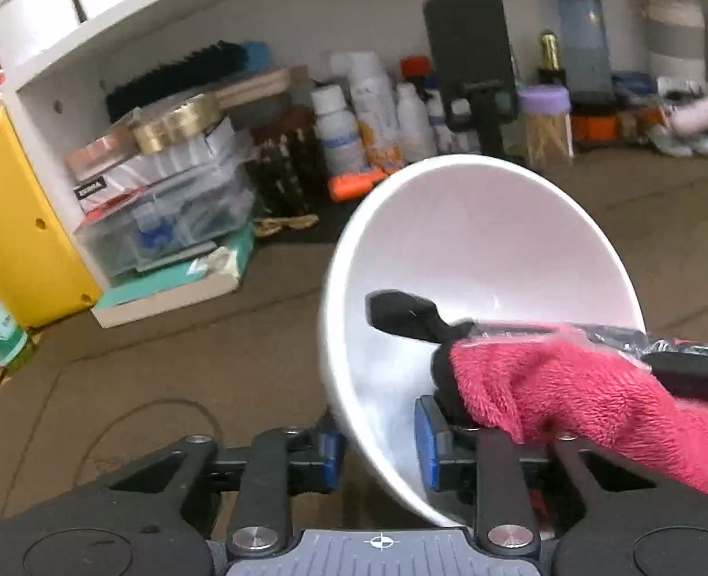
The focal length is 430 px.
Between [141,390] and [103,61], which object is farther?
[103,61]

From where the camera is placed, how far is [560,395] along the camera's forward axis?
9.8 centimetres

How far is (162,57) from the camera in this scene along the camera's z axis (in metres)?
0.393

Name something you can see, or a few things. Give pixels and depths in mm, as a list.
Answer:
- stand [470,60]: 299 mm
- white bowl [479,263]: 158 mm
- white shelf [317,2]: 377 mm
- cloth [606,408]: 90 mm
- brown table [143,356]: 285 mm

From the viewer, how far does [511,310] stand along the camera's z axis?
161 mm

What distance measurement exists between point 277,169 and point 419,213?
0.796 ft

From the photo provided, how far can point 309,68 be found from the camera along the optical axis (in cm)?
38.7

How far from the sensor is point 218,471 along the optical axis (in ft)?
0.290

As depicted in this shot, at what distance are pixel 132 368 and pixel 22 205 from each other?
19.8cm

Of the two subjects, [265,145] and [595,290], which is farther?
[265,145]

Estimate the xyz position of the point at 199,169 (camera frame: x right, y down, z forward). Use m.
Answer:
(-0.120, -0.092, 0.312)

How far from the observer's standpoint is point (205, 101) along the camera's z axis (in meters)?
0.315

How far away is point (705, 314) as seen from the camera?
0.587ft

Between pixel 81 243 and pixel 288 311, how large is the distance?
0.708ft

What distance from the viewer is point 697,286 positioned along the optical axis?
196 millimetres

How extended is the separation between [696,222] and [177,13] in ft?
1.547

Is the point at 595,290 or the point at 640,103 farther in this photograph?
the point at 640,103

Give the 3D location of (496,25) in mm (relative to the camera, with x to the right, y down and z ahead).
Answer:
(108, -209, 282)
